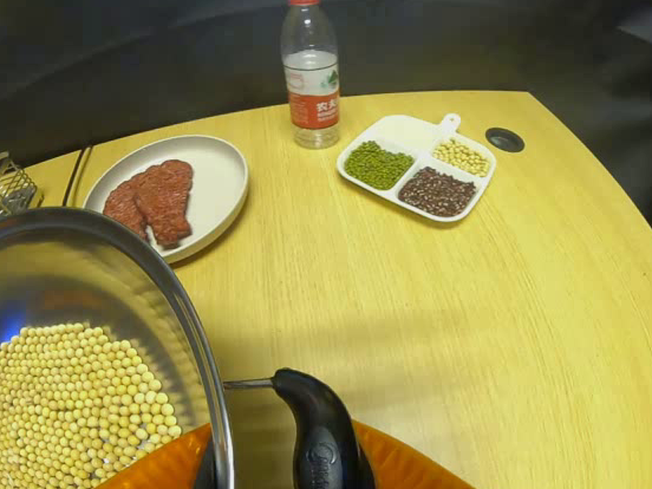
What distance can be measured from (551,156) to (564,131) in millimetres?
97

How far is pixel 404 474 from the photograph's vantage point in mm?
91

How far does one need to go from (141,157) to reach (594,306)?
0.564 metres

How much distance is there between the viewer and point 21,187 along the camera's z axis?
417 millimetres

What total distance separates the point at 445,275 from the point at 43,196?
0.558m

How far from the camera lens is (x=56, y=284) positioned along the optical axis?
0.616 ft

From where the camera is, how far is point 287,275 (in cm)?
35.0

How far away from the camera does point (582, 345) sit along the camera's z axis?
278 mm

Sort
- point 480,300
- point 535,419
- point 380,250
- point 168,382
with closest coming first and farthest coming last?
point 168,382
point 535,419
point 480,300
point 380,250

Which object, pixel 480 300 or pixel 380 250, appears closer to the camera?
pixel 480 300

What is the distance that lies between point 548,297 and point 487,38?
0.447 m

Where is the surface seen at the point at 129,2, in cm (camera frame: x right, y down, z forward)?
(-23.3, -36.5, 34.4)

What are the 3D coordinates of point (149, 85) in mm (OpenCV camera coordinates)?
(-249, -274, 471)

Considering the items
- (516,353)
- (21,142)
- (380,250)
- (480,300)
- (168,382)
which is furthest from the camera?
(21,142)

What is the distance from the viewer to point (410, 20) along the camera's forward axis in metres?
0.445

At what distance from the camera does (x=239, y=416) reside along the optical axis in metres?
0.260

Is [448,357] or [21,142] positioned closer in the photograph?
[448,357]

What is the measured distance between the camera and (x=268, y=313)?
325 mm

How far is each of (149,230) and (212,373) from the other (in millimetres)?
320

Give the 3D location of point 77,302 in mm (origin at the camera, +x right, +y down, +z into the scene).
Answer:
(-151, 39, 193)

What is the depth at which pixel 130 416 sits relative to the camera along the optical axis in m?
0.162

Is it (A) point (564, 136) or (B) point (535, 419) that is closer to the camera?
(B) point (535, 419)

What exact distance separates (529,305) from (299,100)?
34.1cm
